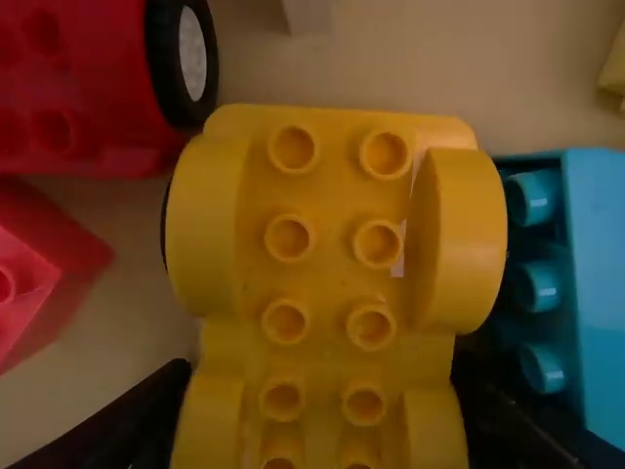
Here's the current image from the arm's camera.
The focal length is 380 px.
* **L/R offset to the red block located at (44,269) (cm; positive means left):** 6.0
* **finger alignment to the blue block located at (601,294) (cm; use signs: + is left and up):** [-4.7, 3.6]
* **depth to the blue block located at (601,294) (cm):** 6.4
